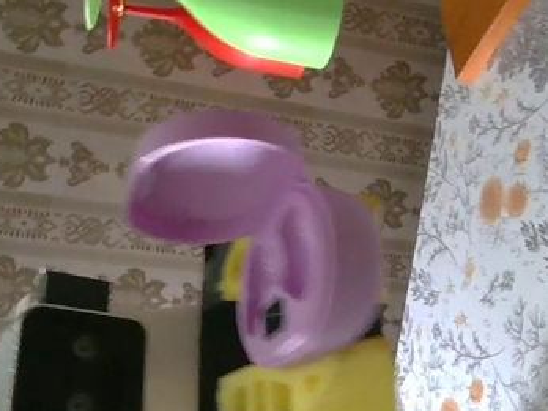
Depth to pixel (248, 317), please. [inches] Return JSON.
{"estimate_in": 6.6}
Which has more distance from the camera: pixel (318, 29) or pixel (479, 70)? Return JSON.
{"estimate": "pixel (479, 70)"}
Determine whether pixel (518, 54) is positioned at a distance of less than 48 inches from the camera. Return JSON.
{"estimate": true}
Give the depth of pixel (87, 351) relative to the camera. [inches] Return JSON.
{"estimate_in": 7.8}
